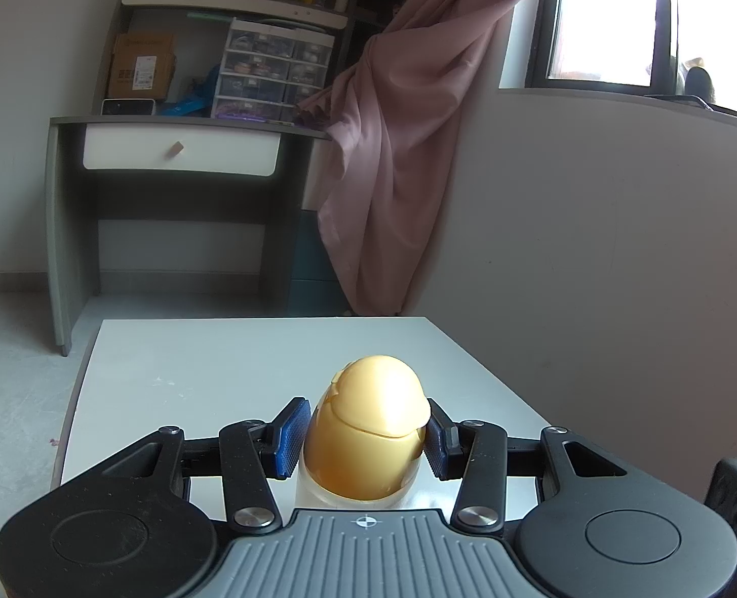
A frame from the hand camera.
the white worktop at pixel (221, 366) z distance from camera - 32.4 centimeters
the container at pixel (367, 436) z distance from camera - 10.3 centimeters
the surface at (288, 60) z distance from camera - 112.3 centimeters
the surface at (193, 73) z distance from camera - 115.3 centimeters
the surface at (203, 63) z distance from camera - 114.9 centimeters
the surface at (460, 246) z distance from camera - 106.5 centimeters
